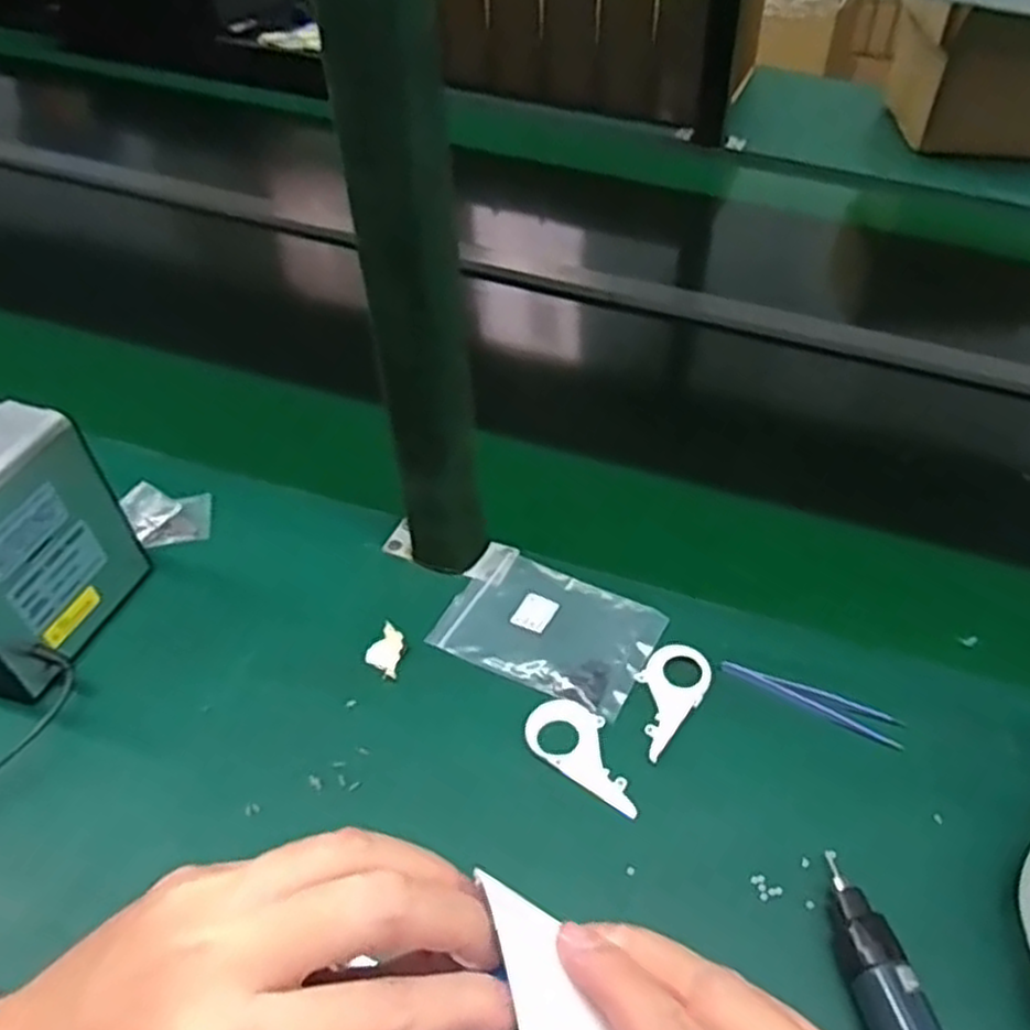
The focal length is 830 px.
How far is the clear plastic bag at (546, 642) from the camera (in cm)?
60.8
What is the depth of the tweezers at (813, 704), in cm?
59.0
